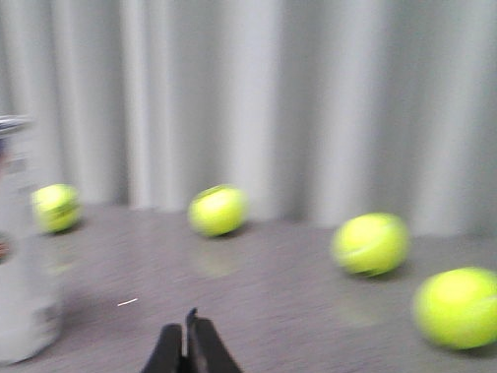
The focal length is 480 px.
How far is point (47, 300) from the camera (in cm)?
44.5
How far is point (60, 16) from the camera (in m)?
0.72
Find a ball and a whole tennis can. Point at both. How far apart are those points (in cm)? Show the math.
Ball: at (456, 300), depth ≈ 40.2 cm
Whole tennis can: at (8, 299), depth ≈ 41.2 cm
Offset across the image ≈ 37.2 cm
Depth offset = 41.2 - 40.2 = 1.0 cm
Straight-line distance = sqrt(offset across the image^2 + depth offset^2) = sqrt(37.2^2 + 1.0^2) = 37.2 cm
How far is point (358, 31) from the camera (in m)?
0.59
